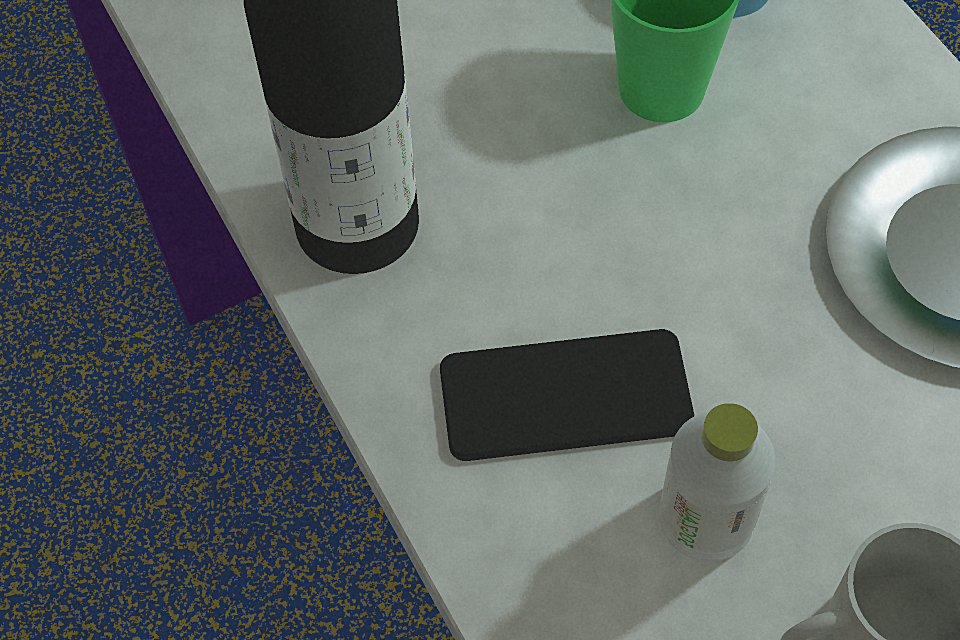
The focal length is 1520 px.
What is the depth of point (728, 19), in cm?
102.5
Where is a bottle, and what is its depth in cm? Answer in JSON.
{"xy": [716, 483], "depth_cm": 86.3}
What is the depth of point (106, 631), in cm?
171.3
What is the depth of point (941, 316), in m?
1.023
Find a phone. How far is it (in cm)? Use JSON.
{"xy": [564, 394], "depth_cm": 99.6}
